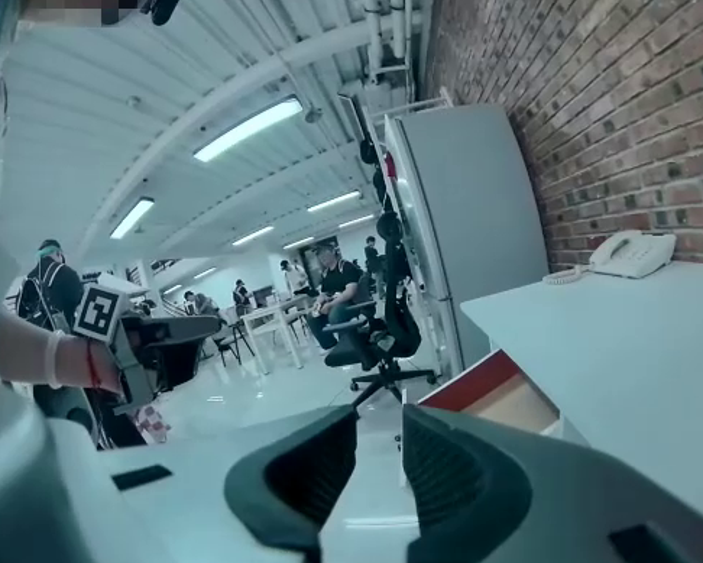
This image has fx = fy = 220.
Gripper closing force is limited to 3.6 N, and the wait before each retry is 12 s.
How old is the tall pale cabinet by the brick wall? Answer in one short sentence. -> I can't tell its age from the photo.
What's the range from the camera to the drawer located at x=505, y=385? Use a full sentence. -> From the lens, the drawer located at x=505, y=385 is about 0.45 metres away.
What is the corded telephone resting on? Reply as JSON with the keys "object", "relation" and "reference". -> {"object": "corded telephone", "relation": "on", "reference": "white desk"}
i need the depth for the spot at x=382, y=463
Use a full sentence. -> Relative to the camera, the spot at x=382, y=463 sits at a depth of 0.81 metres.
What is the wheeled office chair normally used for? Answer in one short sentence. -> It is used for sitting on, usually at a desk.
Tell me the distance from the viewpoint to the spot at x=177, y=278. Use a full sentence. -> Measured from the camera, the spot at x=177, y=278 is 4.31 metres away.
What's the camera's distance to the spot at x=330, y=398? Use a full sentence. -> From the lens, the spot at x=330, y=398 is about 1.55 metres away.
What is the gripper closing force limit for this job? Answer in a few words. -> 3.6 N
